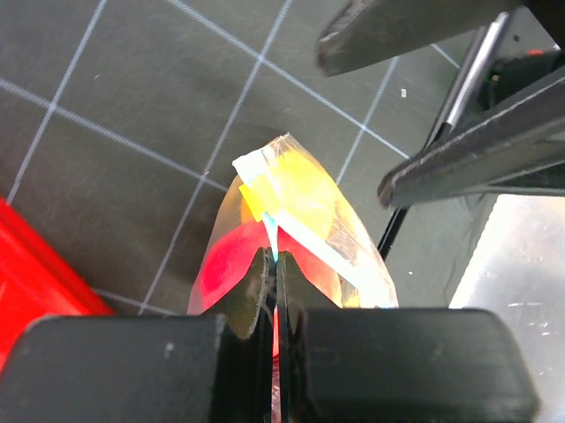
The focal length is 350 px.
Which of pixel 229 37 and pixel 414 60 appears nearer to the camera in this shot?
pixel 229 37

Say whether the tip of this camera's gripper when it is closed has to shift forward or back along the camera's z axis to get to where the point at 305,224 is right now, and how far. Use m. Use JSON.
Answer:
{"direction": "back", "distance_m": 0.020}

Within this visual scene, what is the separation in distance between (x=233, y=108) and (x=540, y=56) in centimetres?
28.5

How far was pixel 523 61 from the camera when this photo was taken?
0.321 meters

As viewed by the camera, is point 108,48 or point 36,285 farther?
point 108,48

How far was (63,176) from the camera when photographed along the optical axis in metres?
0.234

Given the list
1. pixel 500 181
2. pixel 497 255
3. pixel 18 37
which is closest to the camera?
pixel 500 181

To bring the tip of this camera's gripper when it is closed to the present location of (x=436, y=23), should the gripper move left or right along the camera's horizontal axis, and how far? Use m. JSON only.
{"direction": "right", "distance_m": 0.053}

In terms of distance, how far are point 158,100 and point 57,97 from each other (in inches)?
2.48

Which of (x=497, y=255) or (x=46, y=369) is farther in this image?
(x=497, y=255)

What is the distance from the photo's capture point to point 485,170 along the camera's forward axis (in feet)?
0.306

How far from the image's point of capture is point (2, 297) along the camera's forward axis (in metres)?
0.230

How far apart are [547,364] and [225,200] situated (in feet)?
1.641

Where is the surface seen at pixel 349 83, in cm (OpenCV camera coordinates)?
(5.7, -11.3, 30.0)

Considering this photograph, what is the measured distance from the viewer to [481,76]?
341 millimetres

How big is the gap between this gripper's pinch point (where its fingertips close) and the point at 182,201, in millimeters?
141

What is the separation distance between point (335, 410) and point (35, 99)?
10.59 inches

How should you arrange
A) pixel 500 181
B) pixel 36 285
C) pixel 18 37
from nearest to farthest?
pixel 500 181
pixel 36 285
pixel 18 37

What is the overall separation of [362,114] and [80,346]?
30.9 centimetres

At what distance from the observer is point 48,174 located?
0.758 feet

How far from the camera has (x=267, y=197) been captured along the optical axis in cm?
11.7

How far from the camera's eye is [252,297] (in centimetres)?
8.9

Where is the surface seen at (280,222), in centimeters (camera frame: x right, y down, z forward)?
(-0.1, 0.3, 12.0)

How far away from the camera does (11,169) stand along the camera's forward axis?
0.732 feet

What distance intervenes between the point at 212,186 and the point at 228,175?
15mm

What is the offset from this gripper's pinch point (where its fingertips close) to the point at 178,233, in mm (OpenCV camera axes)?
(-78, -3, 119)

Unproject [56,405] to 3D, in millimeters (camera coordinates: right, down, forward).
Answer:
(-19, 16, 29)
